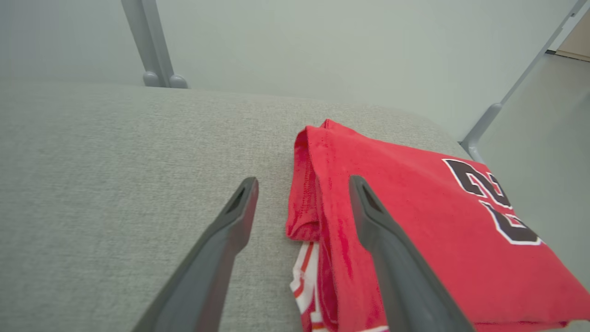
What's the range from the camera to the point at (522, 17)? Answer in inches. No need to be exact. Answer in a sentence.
Looking through the camera, the point at (522, 17) is about 20 in away.
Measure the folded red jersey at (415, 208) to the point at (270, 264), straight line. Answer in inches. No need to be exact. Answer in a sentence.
The 3D distance between the folded red jersey at (415, 208) and the point at (270, 264) comes to 4 in.
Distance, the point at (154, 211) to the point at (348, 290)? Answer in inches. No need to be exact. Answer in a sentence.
The vector from the point at (154, 211) to the point at (348, 290) has a length of 6 in.
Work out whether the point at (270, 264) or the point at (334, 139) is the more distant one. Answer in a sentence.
Of the point at (270, 264) and the point at (334, 139), the camera is farther from the point at (334, 139).
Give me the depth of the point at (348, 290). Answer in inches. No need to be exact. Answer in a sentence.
From where the picture was taken, the point at (348, 290) is about 5 in away.
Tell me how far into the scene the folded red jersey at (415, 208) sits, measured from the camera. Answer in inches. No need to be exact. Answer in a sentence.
The z-distance from the camera to the folded red jersey at (415, 208) is 6 in.
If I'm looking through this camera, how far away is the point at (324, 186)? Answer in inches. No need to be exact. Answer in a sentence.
From where the picture was taken, the point at (324, 186) is about 6 in away.
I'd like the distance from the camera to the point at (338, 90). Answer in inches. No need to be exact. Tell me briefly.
The point at (338, 90) is at a depth of 25 in.
